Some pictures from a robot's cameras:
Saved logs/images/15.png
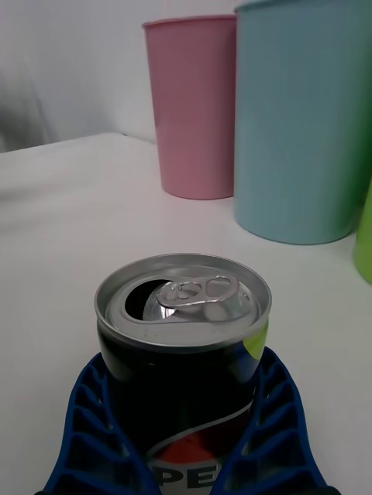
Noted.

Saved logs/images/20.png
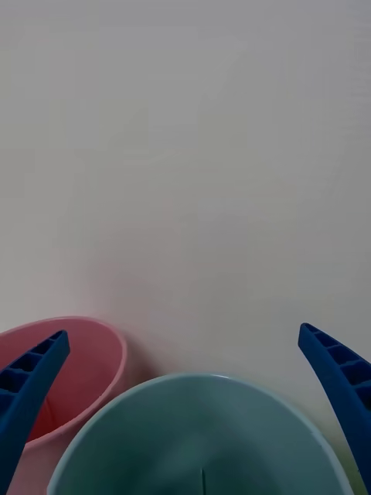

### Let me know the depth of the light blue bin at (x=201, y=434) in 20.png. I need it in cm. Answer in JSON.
{"estimate_cm": 25.2}

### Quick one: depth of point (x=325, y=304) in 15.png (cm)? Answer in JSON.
{"estimate_cm": 25.5}

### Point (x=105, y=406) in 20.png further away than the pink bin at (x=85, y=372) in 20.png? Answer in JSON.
{"estimate": false}

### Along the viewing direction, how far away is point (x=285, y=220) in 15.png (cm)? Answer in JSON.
{"estimate_cm": 32.7}

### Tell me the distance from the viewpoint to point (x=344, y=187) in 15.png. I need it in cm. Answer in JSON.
{"estimate_cm": 30.3}

